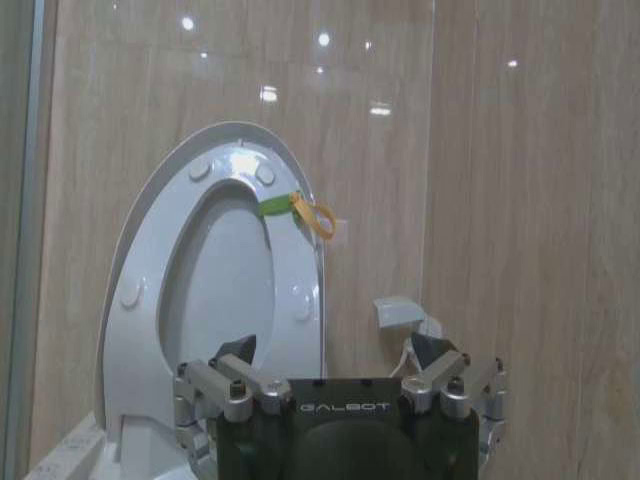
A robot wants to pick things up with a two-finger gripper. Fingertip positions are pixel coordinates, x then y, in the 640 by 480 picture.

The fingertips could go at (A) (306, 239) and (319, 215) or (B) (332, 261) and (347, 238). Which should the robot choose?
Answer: A

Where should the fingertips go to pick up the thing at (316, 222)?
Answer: [[298, 238], [320, 207]]

